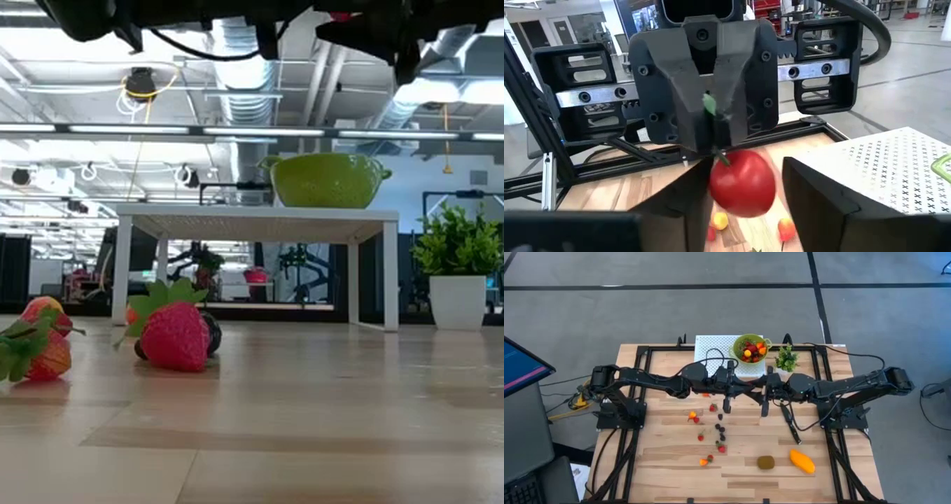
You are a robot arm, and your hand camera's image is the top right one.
Distance, please: fingertips to the round glossy red fruit at (742, 182).
(A) 28 mm
(B) 17 mm
(C) 11 mm
Answer: A
